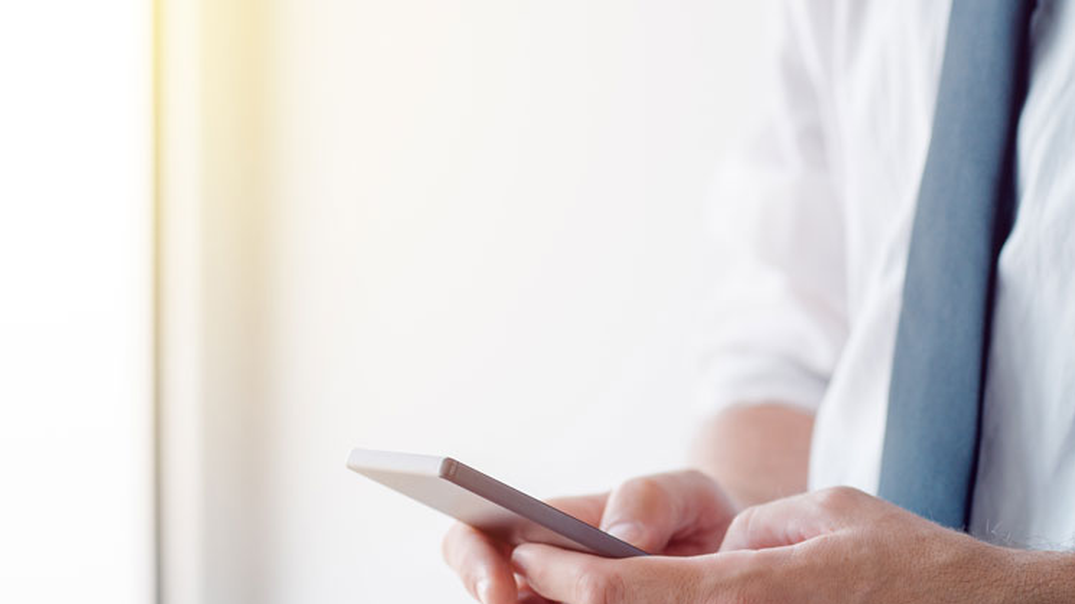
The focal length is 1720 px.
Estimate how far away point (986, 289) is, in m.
0.662
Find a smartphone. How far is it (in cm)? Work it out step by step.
Pixel: (484, 500)
Edge pixels: (351, 451), (642, 555)
Size in the image = √((642 - 351)² + (555 - 451)²) = 309 px
True size ≈ 10.3 cm
Depth = focal length × true size / size in the image = 1720 × 10.3 / 309 = 57.3 cm
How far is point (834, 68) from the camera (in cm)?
82.5
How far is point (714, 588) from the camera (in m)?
0.542
